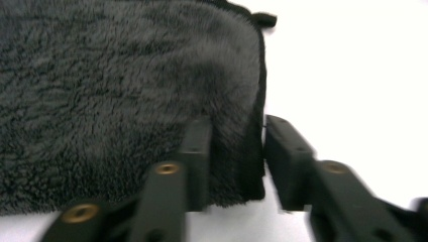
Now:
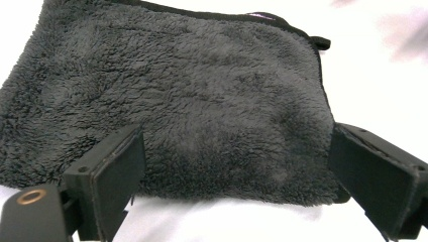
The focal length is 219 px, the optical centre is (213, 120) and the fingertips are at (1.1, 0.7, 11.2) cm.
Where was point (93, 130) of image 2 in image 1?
out of view
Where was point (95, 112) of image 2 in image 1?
out of view
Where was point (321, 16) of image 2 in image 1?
out of view
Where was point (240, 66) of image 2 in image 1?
[163, 53]
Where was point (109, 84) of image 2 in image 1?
[1, 87]
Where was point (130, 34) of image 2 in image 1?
[32, 25]
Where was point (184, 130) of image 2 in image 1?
[90, 134]
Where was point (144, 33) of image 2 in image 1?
[50, 23]
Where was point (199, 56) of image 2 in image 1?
[116, 46]
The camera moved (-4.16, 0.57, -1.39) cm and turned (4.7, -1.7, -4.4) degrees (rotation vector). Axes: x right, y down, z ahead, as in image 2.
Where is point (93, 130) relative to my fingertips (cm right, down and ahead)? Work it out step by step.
Same point in image 1: out of view, so can't triangulate
Depth by eye ≈ 10.6 cm
Right of the camera = (x - centre x) * depth / focal length = (93 - 213) * 10.6 / 219 = -5.8 cm
Down from the camera = (y - centre y) * depth / focal length = (130 - 120) * 10.6 / 219 = 0.5 cm
Offset = (right, down, depth) - fingertips = (-5.8, 0.5, 10.6) - (1.1, 0.7, 11.2) = (-6.9, -0.2, -0.6) cm
If I closed now, would that point be between the fingertips? no
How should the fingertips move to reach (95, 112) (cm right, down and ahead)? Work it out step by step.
Same point in image 1: out of view, so can't triangulate
Depth by eye ≈ 11.9 cm
Right of the camera = (x - centre x) * depth / focal length = (95 - 213) * 11.9 / 219 = -6.4 cm
Down from the camera = (y - centre y) * depth / focal length = (112 - 120) * 11.9 / 219 = -0.4 cm
Offset = (right, down, depth) - fingertips = (-6.4, -0.4, 11.9) - (1.1, 0.7, 11.2) = (-7.5, -1.1, 0.7) cm
If I closed now, would that point be between the fingertips? no
